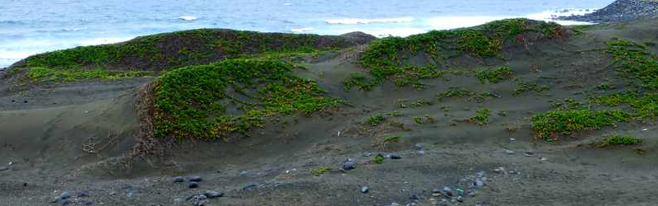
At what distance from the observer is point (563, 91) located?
1125cm

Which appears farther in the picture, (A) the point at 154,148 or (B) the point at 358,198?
(A) the point at 154,148

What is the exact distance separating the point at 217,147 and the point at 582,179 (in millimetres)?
5076

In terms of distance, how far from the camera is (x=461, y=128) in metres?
9.72

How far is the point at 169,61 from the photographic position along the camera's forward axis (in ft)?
57.7

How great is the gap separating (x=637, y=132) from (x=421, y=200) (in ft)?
14.0

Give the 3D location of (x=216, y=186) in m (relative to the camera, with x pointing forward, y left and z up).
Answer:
(7.83, 1.41, -1.05)

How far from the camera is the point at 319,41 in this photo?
1969cm

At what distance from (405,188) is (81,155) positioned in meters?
5.02

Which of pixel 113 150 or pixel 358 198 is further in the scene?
pixel 113 150

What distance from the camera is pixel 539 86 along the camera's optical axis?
37.6ft

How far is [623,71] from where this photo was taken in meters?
11.8

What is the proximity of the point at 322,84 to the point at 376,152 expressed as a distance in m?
2.85

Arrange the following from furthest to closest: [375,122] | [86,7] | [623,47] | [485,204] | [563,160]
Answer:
[86,7]
[623,47]
[375,122]
[563,160]
[485,204]

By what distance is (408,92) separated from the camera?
37.6 ft

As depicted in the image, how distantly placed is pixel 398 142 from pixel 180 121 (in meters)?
3.30

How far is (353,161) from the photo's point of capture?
822 cm

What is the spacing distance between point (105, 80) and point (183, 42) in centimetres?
344

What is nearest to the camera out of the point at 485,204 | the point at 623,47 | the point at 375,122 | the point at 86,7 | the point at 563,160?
the point at 485,204

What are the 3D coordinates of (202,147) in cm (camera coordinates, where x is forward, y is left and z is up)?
(927, 188, -65)

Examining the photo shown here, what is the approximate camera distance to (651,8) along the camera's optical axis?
48.1m

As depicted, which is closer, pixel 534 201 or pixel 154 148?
pixel 534 201

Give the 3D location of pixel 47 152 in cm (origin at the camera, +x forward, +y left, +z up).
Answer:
(952, 431, -76)
